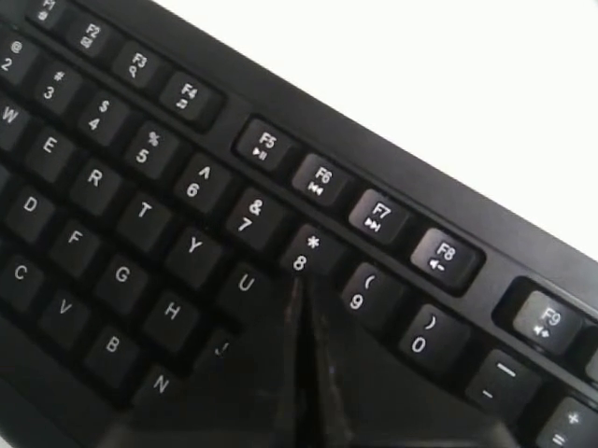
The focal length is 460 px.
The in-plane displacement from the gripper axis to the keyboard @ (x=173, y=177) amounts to 1.5 in to the left and 1.3 in up.
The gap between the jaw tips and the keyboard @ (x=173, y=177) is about 2.4 in.
